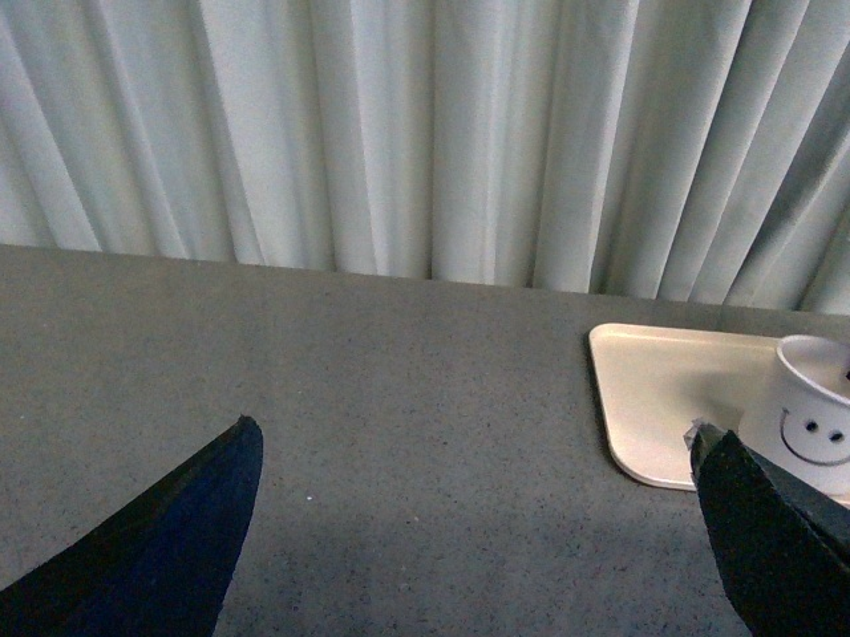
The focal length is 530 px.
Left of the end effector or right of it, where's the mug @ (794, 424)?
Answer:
right
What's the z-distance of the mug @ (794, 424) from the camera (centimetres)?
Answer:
39
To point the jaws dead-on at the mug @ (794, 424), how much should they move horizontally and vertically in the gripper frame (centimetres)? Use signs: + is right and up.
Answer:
[27, -19]
